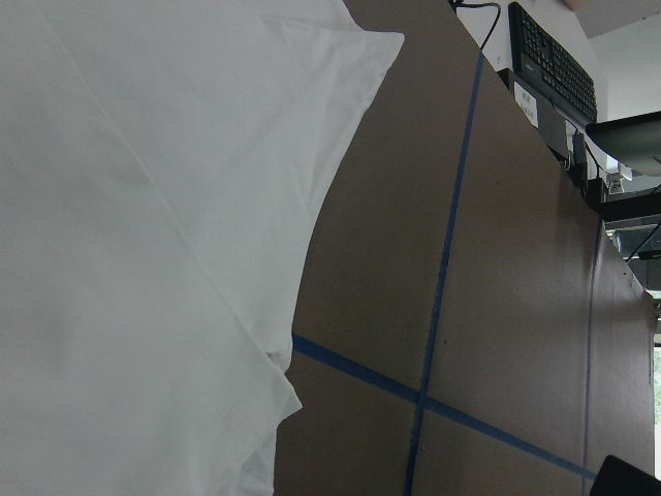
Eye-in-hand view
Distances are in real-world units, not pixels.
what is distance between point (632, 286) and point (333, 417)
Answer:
0.842 m
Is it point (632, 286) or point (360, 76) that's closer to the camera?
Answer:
Point (360, 76)
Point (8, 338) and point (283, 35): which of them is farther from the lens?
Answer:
Point (283, 35)
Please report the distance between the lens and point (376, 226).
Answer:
0.381 m
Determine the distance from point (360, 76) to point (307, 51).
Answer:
0.042 m
